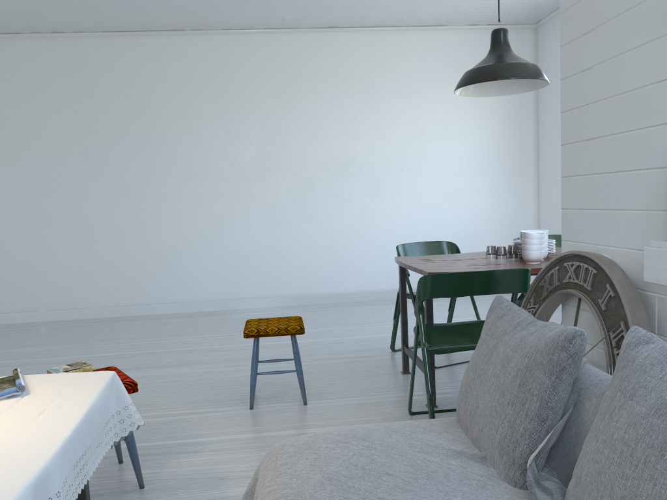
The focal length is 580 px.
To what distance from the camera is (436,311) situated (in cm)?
705

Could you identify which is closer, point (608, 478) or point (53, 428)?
point (608, 478)

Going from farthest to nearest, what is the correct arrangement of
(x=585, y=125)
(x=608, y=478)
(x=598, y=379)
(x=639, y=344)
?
1. (x=585, y=125)
2. (x=598, y=379)
3. (x=639, y=344)
4. (x=608, y=478)

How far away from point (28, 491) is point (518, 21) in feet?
26.2

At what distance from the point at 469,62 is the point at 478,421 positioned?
6883 mm

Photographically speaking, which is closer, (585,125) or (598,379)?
(598,379)

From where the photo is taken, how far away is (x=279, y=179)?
7758 millimetres

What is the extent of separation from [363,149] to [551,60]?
2700 mm

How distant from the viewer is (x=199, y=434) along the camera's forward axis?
3.57 metres

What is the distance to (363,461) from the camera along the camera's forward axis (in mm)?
1890

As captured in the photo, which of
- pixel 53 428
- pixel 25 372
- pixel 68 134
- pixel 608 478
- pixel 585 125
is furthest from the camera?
pixel 68 134

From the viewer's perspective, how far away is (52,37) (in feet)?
23.9

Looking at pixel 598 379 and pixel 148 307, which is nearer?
pixel 598 379

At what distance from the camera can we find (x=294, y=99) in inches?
302

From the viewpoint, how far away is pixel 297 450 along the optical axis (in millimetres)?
2114

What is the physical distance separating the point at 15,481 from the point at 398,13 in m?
6.94

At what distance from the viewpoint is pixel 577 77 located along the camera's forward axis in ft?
8.27

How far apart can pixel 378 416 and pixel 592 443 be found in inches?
92.0

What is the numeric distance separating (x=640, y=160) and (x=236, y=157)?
614 centimetres

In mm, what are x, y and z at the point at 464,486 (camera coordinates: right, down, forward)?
(386, 668, 1709)

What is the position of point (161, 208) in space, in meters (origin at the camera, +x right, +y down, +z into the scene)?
(-2.28, -0.69, 7.64)

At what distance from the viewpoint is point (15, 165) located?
741 centimetres

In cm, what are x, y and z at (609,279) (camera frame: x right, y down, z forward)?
(106, 7, 223)
